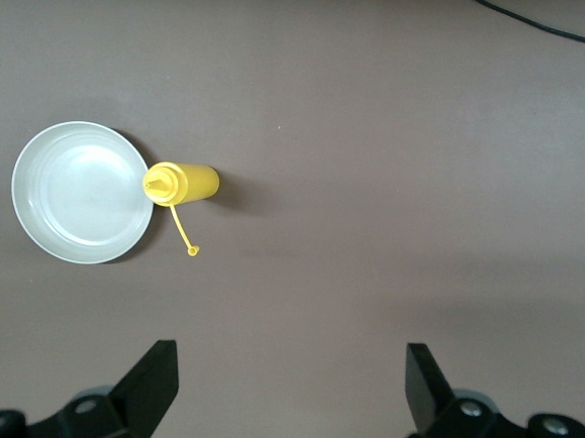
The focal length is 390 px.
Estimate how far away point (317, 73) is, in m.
0.540
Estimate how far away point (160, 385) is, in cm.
13.4
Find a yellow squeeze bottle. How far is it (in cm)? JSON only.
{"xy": [171, 183], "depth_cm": 40.9}
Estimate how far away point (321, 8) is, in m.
0.531
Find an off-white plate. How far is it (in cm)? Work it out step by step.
Position in the image: (83, 207)
Endpoints: (69, 123), (92, 262)
Span in pixels = sqrt((92 - 69)^2 + (262 - 123)^2) = 141 px
Actual span: about 19.6 cm
Distance = focal length * actual span / span in pixels = 390 * 19.6 / 141 = 54.2 cm
